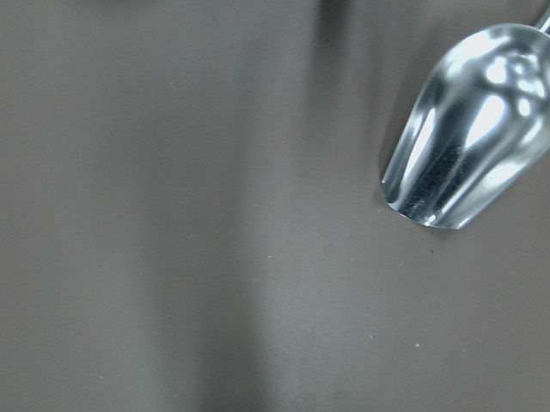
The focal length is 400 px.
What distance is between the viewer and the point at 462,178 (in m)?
0.291

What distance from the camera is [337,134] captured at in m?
0.309

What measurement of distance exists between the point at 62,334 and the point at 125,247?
0.095 meters

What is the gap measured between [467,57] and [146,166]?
0.250m

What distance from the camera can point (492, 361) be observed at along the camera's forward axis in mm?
328

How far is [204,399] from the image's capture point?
0.339 m

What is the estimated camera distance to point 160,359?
33.5 cm

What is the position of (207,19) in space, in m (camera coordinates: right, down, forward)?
(-0.052, -0.141, 0.302)

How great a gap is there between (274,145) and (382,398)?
0.230 m

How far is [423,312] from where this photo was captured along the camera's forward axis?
325mm

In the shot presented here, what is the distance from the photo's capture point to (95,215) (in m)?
0.323

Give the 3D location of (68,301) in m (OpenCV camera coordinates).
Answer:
(-0.174, 0.081, 0.332)

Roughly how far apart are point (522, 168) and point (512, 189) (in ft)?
0.092

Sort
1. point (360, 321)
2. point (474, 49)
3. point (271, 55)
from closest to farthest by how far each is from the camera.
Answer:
point (474, 49) → point (271, 55) → point (360, 321)

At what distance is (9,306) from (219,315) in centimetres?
17.8

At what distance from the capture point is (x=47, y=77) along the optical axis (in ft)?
1.018

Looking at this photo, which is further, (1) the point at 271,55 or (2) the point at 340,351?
(2) the point at 340,351

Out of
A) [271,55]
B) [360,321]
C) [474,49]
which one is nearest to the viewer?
[474,49]

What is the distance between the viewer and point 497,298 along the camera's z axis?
321 millimetres

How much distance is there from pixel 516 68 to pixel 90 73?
1.022 ft

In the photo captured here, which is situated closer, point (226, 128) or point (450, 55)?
point (450, 55)

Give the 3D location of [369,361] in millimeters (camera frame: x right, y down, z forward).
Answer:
(78, 131, 331)

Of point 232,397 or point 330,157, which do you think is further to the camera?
point 232,397
